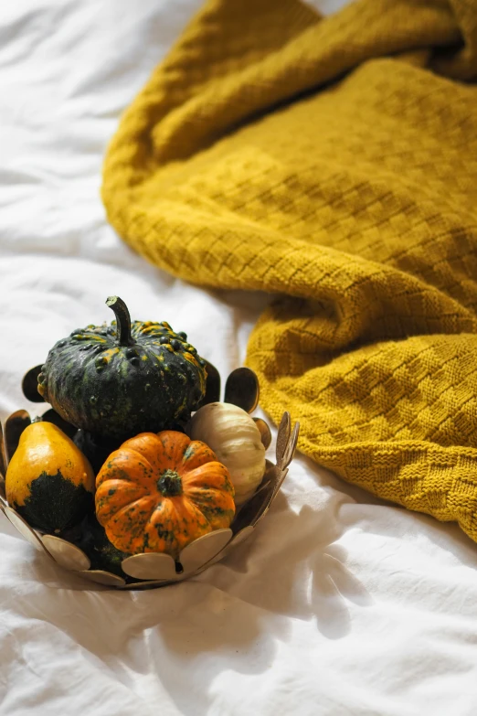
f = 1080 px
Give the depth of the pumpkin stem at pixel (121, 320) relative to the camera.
783 millimetres
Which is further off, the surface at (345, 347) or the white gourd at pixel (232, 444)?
The surface at (345, 347)
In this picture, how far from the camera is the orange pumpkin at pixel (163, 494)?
726 millimetres
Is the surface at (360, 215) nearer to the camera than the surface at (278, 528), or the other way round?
The surface at (278, 528)
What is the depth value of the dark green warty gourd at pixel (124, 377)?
761 millimetres
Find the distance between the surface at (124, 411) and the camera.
759 millimetres
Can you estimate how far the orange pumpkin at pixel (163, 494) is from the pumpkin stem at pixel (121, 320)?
136 millimetres
